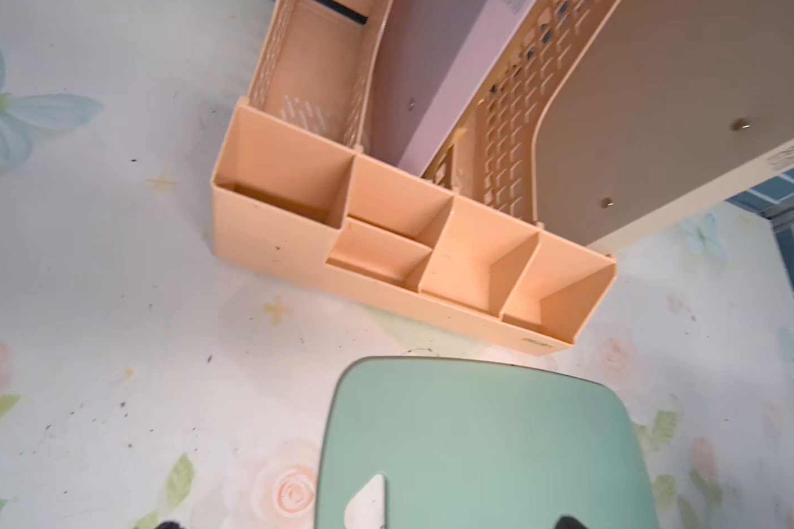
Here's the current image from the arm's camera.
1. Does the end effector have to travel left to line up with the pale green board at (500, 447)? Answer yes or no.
No
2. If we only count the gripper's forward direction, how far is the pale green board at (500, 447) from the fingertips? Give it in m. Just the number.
0.192
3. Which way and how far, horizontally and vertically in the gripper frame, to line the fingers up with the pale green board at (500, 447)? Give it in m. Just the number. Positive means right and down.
0.121, 0.171
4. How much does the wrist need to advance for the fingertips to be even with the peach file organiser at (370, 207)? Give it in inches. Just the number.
9.5
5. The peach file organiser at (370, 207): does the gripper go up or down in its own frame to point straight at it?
up
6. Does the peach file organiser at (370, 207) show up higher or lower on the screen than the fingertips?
Higher
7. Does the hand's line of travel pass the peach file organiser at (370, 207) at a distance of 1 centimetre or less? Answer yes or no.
No
